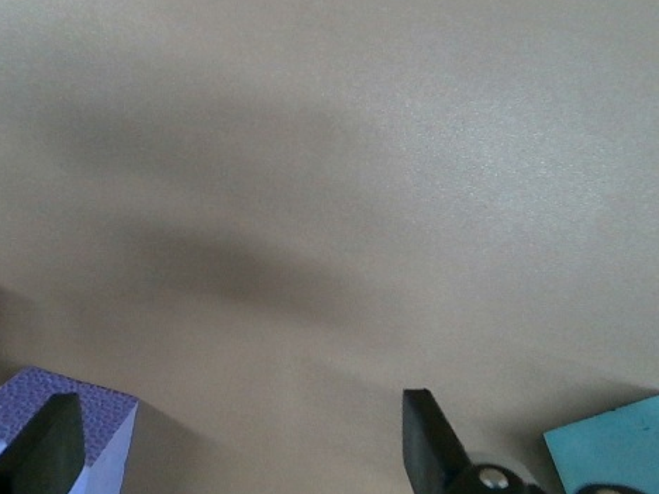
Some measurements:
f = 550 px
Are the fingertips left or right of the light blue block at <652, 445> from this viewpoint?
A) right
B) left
B) left

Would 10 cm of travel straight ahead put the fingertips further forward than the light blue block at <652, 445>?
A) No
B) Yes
B) Yes

